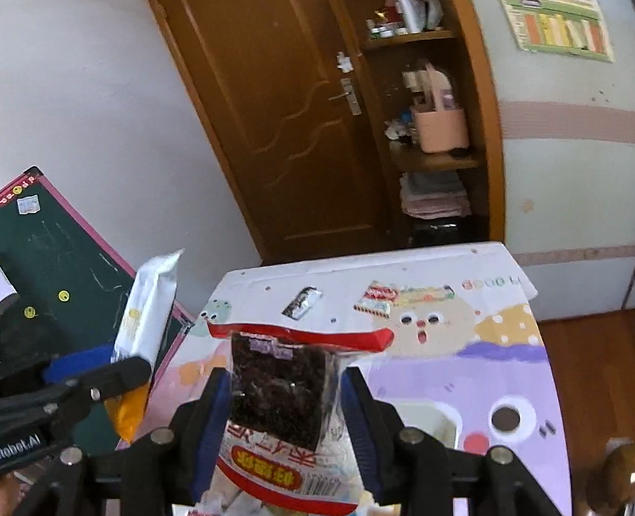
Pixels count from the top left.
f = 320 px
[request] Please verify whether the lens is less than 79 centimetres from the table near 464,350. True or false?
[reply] True
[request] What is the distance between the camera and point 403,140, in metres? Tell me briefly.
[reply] Along the camera's viewing axis, point 403,140 is 1.216 metres out.
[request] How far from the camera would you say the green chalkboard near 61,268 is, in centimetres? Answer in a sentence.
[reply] In this image, the depth of the green chalkboard near 61,268 is roughly 60.2 centimetres.
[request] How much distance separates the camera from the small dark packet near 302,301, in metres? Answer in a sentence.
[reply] From where the picture was taken, the small dark packet near 302,301 is about 0.602 metres away.
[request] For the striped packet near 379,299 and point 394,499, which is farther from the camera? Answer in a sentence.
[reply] Between the striped packet near 379,299 and point 394,499, the object deeper in the scene is the striped packet near 379,299.
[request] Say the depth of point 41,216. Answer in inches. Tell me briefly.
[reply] The distance from the camera to point 41,216 is 23.3 inches.
